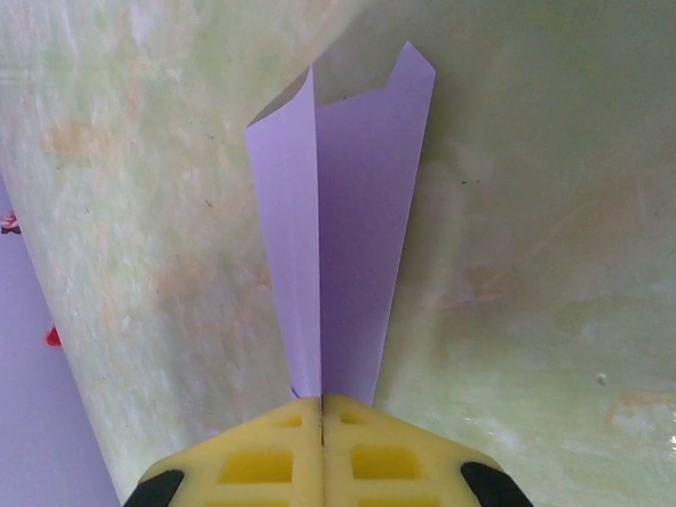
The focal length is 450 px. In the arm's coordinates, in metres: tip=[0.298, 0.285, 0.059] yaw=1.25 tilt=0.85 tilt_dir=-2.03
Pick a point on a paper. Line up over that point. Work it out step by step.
Paper: at (334, 167)
Where the gripper would land: (446, 337)
Error right in the image ≈ -0.037 m
Error up in the image ≈ 0.044 m
Image right, in the arm's axes = (cos(yaw), sin(yaw)) = (cos(1.25), sin(1.25)) = (0.315, 0.949)
Image up, in the arm's axes = (-sin(yaw), cos(yaw)) = (-0.949, 0.315)
Move = error right × image right + error up × image up = -0.037 × (0.315, 0.949) + 0.044 × (-0.949, 0.315) = (-0.053, -0.021) m
New position = tip + move = (0.298, 0.285) + (-0.053, -0.021) = (0.245, 0.264) m
Distance to move = √((-0.053)² + (-0.021)²) = 0.057 m
Lined up before moving (within 0.02 m)? 0.057 ≥ 0.02, so no
